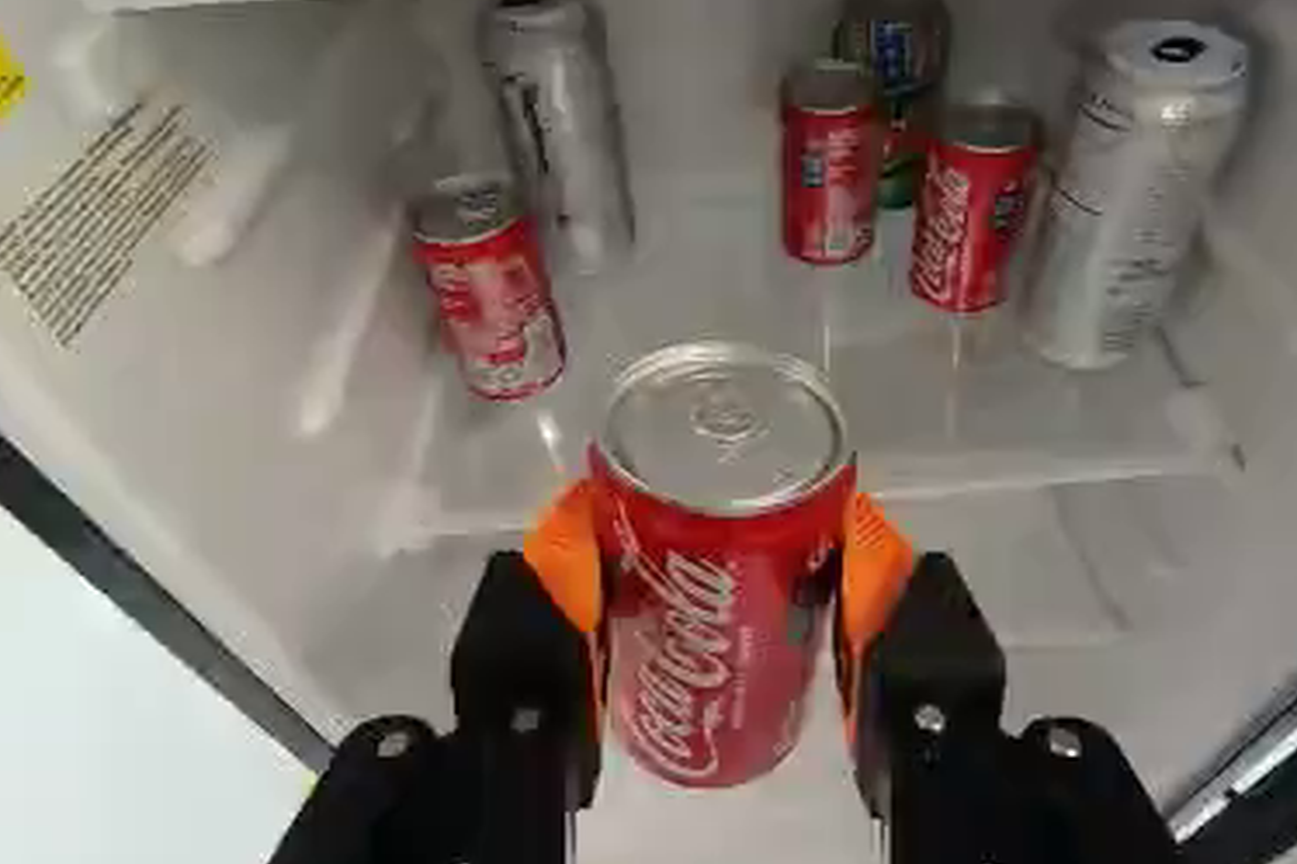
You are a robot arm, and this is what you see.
For the tall silver can at pixel [1163, 91] to be centred across the width of the image, it must move to the left.
direction to move the red drink can at pixel [487, 275] to reach the tall silver can at pixel [1163, 91], left or right: right
Along the image's vertical axis, the red drink can at pixel [487, 275] is displaced from the tall silver can at pixel [1163, 91] in this direction: down.
